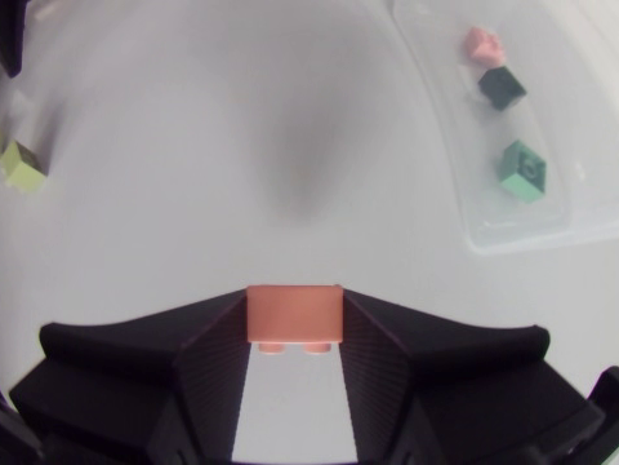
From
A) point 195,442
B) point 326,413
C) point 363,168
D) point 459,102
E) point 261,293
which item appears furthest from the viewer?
point 459,102

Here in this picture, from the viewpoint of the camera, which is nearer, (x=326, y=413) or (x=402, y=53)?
(x=326, y=413)

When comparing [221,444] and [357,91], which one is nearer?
[221,444]

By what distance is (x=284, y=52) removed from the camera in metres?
0.187

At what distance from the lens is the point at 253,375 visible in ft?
0.465

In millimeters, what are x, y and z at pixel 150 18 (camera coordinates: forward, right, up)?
(188, -147, 197)

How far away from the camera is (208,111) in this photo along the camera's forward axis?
0.171 metres

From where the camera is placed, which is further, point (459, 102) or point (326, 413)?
point (459, 102)

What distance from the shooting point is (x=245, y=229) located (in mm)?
157

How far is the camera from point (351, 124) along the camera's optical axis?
178mm

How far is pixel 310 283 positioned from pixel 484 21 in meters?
0.327

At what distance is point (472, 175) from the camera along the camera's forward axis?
17.9 centimetres

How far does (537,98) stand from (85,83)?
0.411 meters

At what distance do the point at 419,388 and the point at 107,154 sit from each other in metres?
0.208

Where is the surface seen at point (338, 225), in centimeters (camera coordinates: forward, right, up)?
(16.3, 1.6, 0.4)

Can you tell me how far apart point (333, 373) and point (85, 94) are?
0.270m

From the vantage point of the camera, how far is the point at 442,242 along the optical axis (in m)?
0.167

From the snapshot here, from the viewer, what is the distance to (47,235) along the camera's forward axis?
14.3 cm

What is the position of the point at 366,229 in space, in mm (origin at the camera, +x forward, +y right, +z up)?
(164, 32, 2)

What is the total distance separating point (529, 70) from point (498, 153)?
12.6 cm

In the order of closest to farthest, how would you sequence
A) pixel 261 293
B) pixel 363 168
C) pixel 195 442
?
pixel 195 442 < pixel 261 293 < pixel 363 168

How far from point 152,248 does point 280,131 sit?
104 millimetres

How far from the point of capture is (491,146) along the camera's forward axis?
0.614ft
